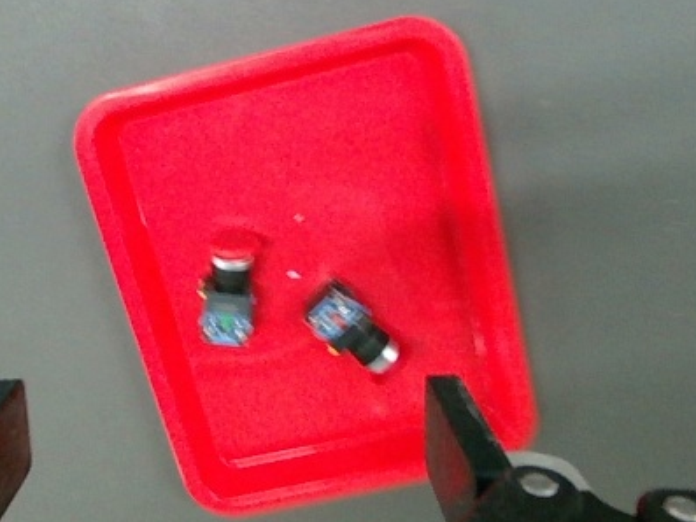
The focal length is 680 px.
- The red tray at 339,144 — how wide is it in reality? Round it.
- My estimate is 27 cm.
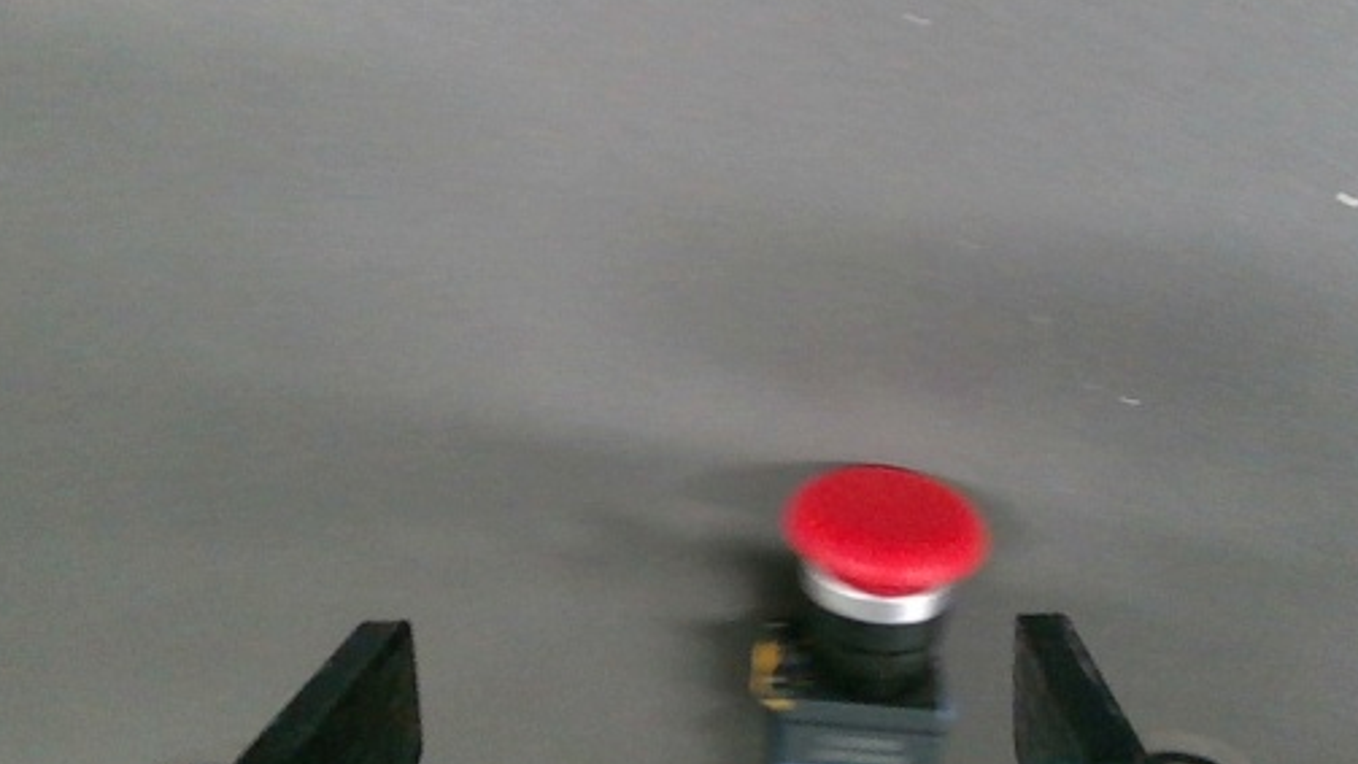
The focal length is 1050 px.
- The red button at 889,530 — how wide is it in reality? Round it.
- My estimate is 4 cm.
